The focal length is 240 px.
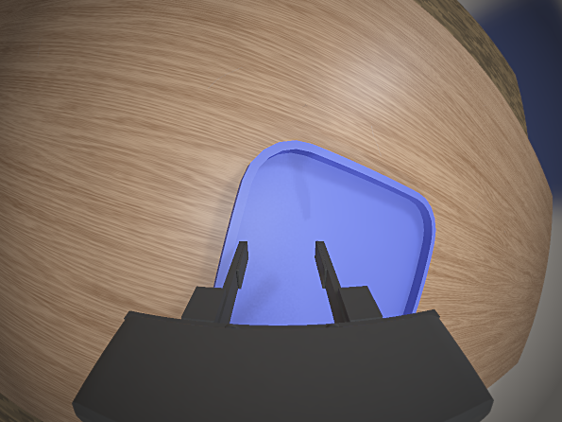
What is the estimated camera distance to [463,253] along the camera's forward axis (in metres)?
0.25

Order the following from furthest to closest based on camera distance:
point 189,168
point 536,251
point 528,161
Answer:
1. point 536,251
2. point 528,161
3. point 189,168

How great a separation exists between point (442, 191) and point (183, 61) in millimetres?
297

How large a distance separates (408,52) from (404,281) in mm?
279

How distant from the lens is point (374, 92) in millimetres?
203

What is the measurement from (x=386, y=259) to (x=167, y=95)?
23.4cm

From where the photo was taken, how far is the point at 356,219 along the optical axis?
191mm

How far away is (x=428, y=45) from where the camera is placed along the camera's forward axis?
0.24 metres

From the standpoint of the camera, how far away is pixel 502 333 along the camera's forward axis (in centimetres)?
33.8

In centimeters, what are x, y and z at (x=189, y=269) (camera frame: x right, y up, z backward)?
(-6.5, -4.1, -15.6)

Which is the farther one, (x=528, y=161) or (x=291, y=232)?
(x=528, y=161)

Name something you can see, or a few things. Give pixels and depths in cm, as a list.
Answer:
- tray [332,210]: 18.5 cm

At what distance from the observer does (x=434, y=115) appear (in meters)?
0.23

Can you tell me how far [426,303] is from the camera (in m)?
0.23

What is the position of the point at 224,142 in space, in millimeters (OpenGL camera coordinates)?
(-41, 50, -163)

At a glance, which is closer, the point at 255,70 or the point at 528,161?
the point at 255,70

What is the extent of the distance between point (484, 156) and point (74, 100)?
0.52 m

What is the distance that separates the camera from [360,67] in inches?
7.85
